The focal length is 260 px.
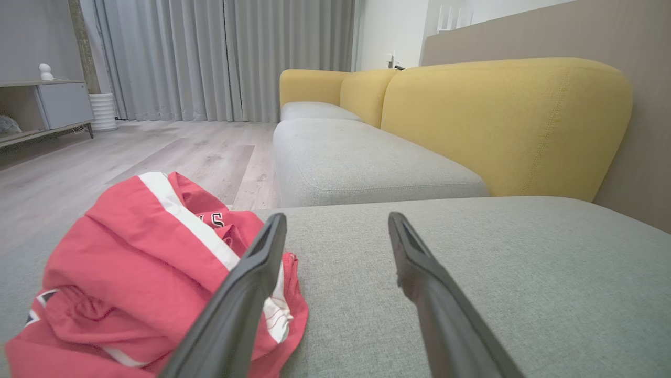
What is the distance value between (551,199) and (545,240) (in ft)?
0.96

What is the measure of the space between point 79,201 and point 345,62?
3.16 m

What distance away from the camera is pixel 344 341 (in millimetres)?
197

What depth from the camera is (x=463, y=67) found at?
0.96 metres

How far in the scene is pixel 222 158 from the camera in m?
1.84

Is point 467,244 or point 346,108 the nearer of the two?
point 467,244

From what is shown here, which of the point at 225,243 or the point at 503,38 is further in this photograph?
the point at 503,38

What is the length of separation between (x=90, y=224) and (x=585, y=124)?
94.0 centimetres

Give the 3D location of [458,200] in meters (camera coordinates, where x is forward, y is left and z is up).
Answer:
(0.489, -0.236, 0.001)

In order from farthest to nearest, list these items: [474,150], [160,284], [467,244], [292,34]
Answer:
[292,34], [474,150], [467,244], [160,284]

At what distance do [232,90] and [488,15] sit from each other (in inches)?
111.67

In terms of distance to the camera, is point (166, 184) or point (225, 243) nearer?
point (225, 243)

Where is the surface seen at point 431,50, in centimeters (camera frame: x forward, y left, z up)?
(161.0, -61.1, 95.9)

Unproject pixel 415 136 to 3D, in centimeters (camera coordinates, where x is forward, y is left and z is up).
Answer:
(121.5, -37.8, 30.5)

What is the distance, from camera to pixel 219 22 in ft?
9.51

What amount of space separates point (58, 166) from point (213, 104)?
6.521ft

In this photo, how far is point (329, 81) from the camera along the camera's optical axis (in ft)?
8.56

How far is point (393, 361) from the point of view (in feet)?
0.61

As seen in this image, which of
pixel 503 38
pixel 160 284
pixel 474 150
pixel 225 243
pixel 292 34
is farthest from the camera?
pixel 292 34

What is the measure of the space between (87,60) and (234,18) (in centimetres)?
154.5

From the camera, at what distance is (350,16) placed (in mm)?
3148

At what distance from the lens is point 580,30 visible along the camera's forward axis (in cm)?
78.3

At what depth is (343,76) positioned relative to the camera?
8.584 feet
